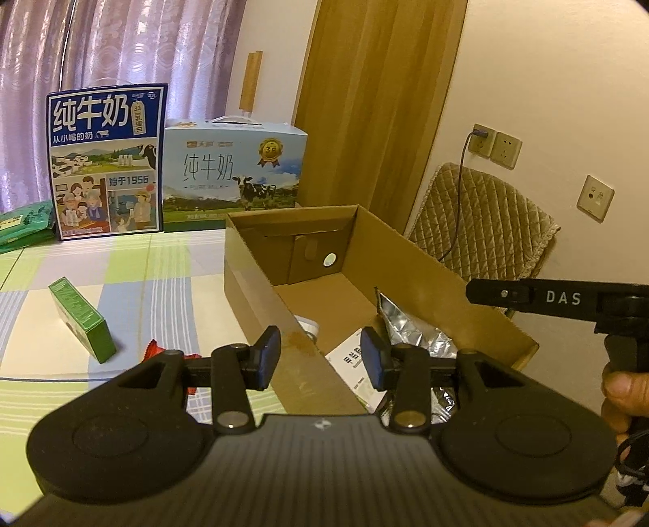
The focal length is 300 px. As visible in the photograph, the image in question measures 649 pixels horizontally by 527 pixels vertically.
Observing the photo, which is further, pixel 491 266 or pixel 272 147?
pixel 491 266

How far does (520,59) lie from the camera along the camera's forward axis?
57.7 centimetres

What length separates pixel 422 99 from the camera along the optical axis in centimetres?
80.1

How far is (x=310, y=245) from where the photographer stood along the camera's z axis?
457 millimetres

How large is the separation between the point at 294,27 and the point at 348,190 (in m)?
0.50

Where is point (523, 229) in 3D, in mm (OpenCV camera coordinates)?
(499, -76, 635)

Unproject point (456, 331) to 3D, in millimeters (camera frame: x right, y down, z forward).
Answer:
(165, 90, 345)

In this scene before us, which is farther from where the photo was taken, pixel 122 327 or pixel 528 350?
pixel 122 327

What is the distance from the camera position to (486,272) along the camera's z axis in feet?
2.40

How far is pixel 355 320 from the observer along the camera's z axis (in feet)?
1.45

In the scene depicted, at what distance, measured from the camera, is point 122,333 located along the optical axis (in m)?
0.32

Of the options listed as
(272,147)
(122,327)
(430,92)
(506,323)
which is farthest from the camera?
(430,92)

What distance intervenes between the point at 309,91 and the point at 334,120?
10.4cm

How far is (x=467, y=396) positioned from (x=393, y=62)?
85.7cm

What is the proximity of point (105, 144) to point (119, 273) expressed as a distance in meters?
0.22

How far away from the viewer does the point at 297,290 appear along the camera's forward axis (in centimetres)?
46.9

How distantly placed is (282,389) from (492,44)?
40.31 inches

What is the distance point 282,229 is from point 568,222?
0.69m

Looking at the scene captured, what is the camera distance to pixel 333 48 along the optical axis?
597 millimetres

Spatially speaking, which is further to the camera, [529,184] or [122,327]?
[529,184]

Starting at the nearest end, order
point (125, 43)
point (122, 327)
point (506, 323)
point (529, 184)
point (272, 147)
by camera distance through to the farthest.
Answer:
point (506, 323) < point (122, 327) < point (272, 147) < point (529, 184) < point (125, 43)

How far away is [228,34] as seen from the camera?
3.430 ft

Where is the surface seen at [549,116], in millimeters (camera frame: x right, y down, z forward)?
(591, -374, 559)
